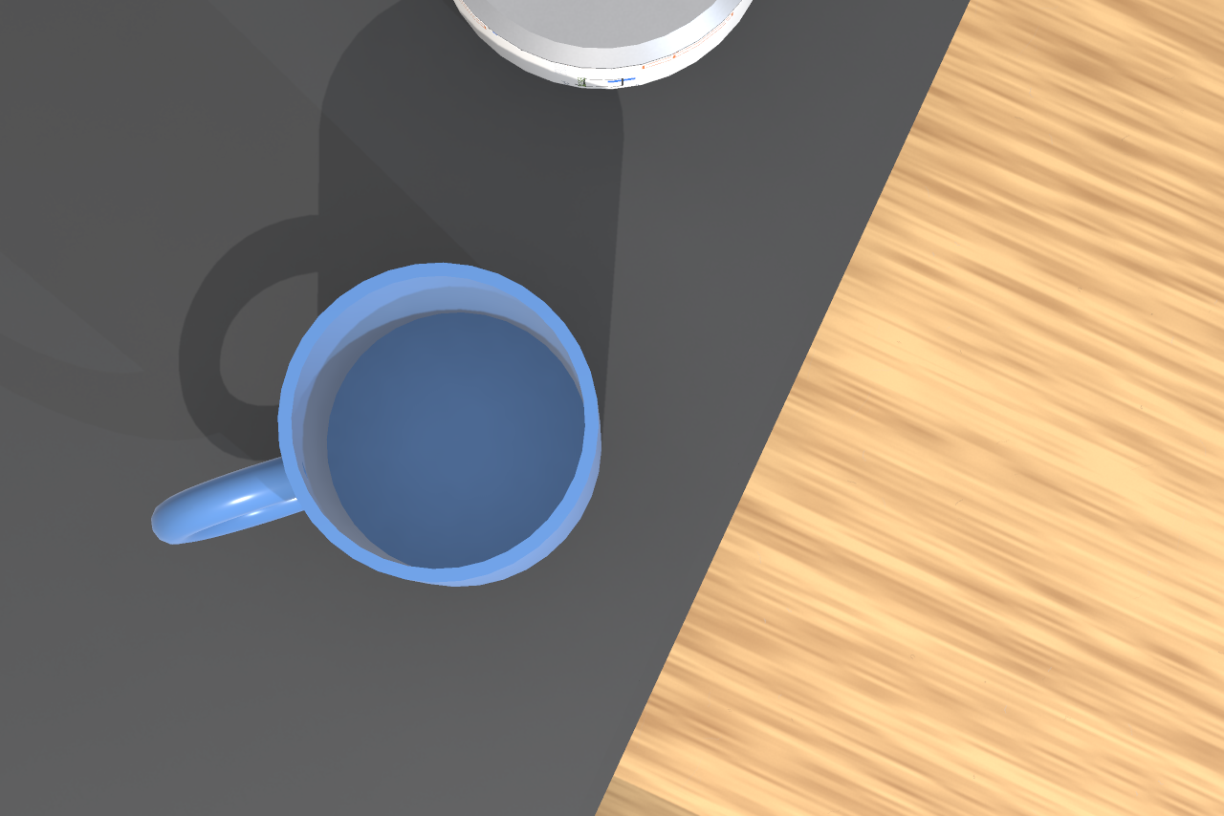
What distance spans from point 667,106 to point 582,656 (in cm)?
14.0

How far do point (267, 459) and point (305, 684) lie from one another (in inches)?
2.24

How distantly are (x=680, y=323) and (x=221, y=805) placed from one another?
0.542ft

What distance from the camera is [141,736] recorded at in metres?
0.70

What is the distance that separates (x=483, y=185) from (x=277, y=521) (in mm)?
98

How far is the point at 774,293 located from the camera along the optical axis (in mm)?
706

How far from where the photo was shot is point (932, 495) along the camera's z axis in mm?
1139

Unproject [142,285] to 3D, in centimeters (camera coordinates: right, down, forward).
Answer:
(-11.8, -3.1, 70.7)

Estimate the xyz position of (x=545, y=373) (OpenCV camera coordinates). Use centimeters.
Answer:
(-1.6, -0.9, 70.1)

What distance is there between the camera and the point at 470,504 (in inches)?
27.51

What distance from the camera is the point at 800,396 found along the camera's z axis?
1143 mm

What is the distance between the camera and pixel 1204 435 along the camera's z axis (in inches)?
44.91

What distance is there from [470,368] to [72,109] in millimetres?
121

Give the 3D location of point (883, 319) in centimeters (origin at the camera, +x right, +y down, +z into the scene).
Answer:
(11.0, -3.6, 114.5)

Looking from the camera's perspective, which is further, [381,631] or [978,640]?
[978,640]

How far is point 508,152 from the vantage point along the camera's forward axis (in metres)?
0.71

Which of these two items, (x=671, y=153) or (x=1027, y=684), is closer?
(x=671, y=153)

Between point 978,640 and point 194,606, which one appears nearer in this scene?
point 194,606

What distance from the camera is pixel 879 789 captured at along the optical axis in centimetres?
113.1

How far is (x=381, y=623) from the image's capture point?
2.299ft

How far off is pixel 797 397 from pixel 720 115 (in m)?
0.44
